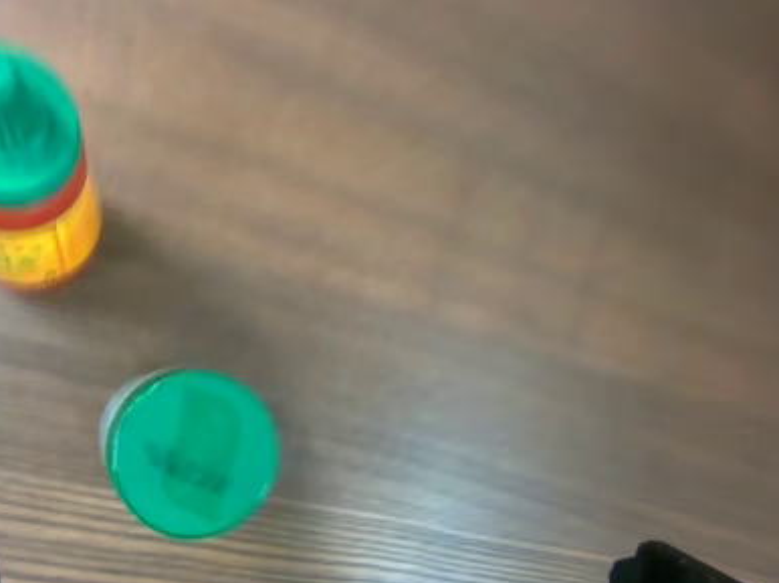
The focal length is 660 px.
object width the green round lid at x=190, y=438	2.5 inches
